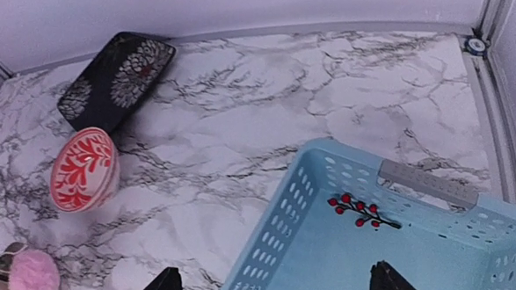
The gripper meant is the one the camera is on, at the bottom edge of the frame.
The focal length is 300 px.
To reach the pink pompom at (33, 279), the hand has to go left.
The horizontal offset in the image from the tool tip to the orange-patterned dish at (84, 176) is 261 mm left.
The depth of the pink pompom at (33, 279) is 207 mm.
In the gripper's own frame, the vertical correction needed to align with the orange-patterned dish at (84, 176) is 128 mm down.
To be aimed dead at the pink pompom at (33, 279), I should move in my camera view down.
